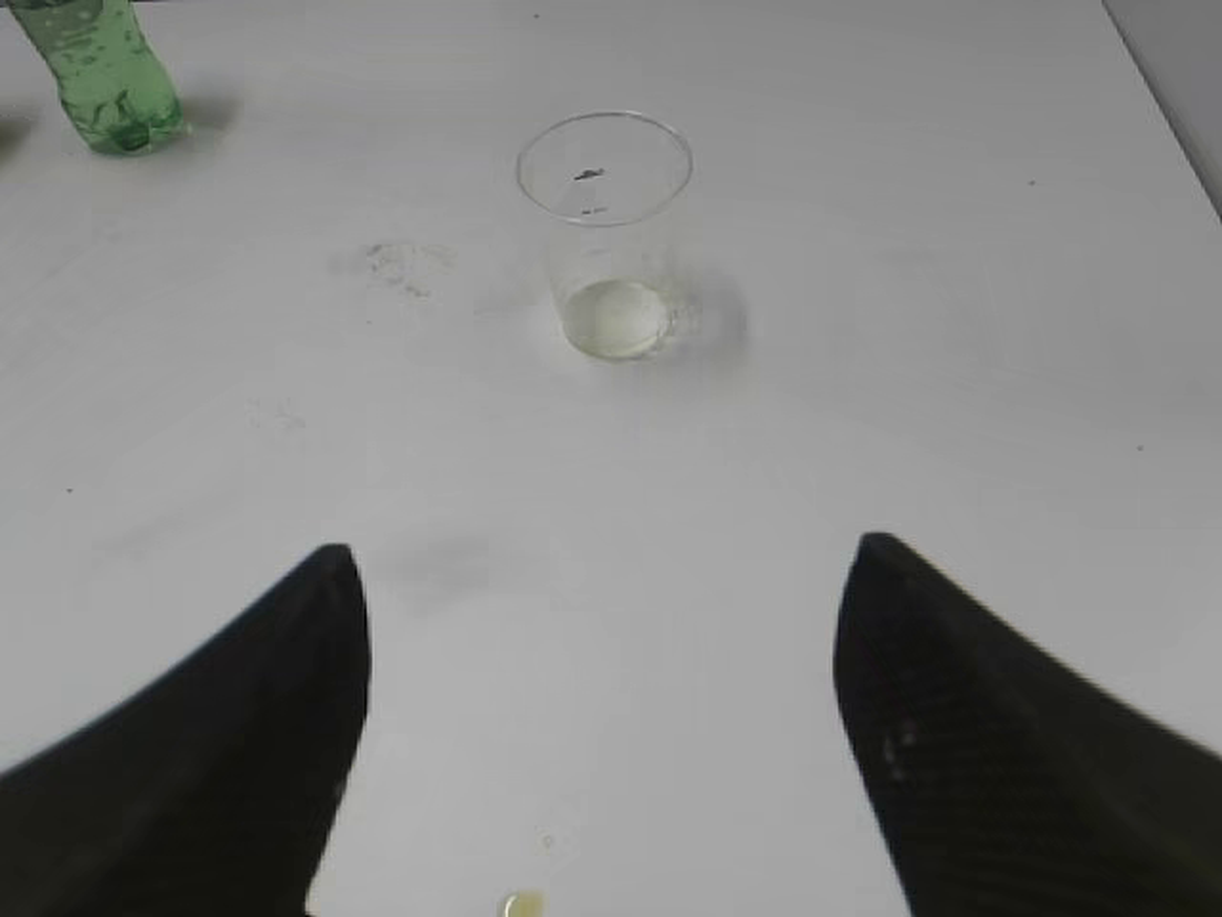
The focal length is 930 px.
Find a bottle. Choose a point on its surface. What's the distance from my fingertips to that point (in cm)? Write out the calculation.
Where the fingertips would meet: at (606, 620), depth ~ 12.1 cm
Bottle: at (117, 90), depth ~ 53.7 cm
Forward = object depth - fingertip depth = 53.7 - 12.1 = 41.6 cm
Right of the fingertips ~ -28.2 cm
Down from the fingertips ~ -21.5 cm
Straight-line distance = sqrt(forward**2 + right**2 + down**2) = sqrt(41.6**2 + (-28.2)**2 + (-21.5)**2) = 54.7 cm
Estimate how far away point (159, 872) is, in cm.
6.5
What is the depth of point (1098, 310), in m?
0.438
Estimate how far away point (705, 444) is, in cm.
40.5
